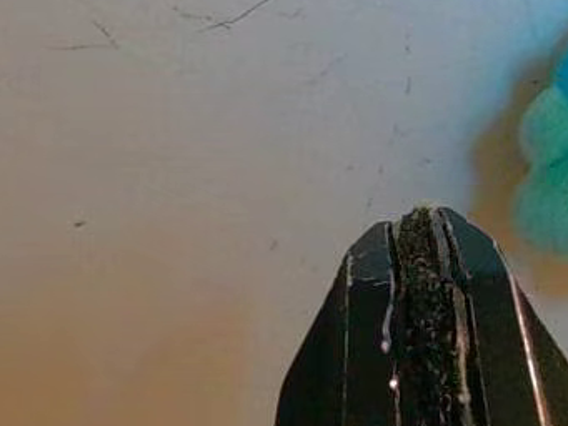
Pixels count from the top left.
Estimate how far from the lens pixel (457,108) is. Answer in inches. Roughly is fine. 8 in
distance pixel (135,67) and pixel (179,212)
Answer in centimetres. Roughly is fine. 5 cm
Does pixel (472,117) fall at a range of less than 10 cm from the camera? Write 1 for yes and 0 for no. 0
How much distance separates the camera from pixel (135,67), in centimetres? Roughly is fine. 20 cm
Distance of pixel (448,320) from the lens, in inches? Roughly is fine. 3 in
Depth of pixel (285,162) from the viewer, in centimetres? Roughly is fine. 22 cm
